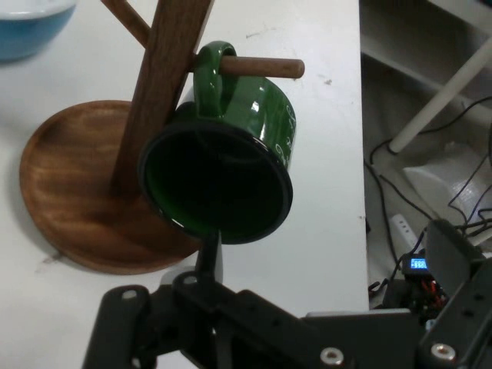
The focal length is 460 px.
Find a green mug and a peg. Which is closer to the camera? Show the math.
Green mug: pixel (224, 185), depth ≈ 34.1 cm
Peg: pixel (261, 67), depth ≈ 24.9 cm
Compare the depths: 24.9 < 34.1
Closer to the camera: peg
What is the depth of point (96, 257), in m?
0.319
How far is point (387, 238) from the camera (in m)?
1.234
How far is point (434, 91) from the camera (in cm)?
177.9
